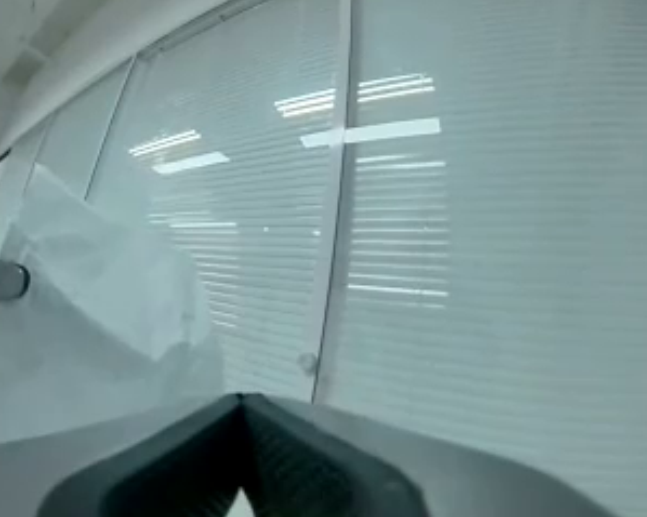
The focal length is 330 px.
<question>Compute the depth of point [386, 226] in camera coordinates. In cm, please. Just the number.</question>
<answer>58.5</answer>
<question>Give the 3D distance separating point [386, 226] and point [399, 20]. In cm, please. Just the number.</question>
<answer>48.0</answer>
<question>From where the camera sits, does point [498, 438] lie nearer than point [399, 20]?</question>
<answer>yes</answer>
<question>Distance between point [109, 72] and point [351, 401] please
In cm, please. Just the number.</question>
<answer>171.7</answer>
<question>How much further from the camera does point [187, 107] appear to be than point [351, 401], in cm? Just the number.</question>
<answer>32.5</answer>
